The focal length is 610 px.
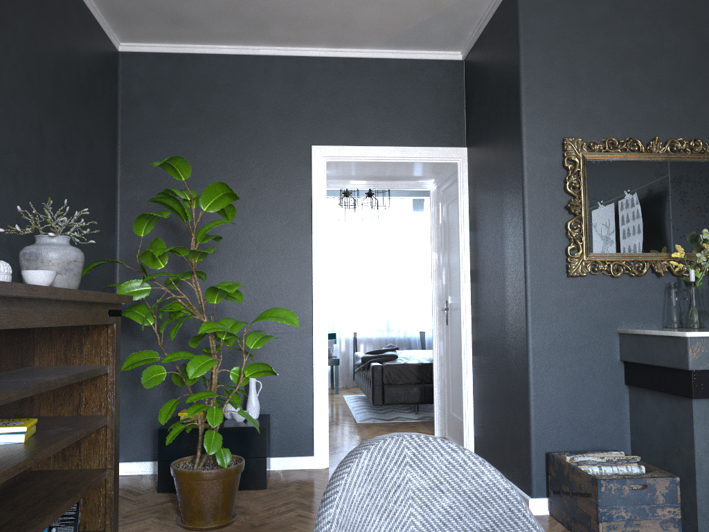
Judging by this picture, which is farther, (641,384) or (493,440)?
(493,440)

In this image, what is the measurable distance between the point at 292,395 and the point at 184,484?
1.34 m

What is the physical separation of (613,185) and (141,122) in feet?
10.3

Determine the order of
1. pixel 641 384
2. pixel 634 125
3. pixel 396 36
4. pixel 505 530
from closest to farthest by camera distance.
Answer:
pixel 505 530 → pixel 641 384 → pixel 634 125 → pixel 396 36

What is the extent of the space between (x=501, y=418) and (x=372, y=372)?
2459mm

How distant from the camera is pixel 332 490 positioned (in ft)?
3.82

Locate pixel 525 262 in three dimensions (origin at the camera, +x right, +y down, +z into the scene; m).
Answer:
(0.93, -0.07, 3.35)

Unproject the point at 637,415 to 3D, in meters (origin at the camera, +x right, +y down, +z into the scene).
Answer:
(1.51, 0.74, 3.27)

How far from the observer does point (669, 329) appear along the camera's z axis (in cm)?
319

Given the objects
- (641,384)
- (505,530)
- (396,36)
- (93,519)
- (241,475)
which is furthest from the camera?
(396,36)

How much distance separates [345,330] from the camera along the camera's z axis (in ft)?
29.2

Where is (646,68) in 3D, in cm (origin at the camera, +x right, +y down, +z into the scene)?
(165, -118, 348)

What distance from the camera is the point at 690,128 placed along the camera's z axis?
3.48 metres

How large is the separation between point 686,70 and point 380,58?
203cm

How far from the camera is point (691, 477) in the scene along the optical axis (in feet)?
9.25

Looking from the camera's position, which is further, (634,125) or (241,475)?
(241,475)

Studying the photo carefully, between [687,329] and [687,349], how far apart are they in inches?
17.2

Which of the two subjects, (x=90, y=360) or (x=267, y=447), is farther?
(x=267, y=447)

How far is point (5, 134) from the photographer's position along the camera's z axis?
2672mm

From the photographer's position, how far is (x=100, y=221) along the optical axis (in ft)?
12.9

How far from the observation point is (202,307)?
324 cm

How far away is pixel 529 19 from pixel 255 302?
2.50 meters

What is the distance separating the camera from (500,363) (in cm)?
377
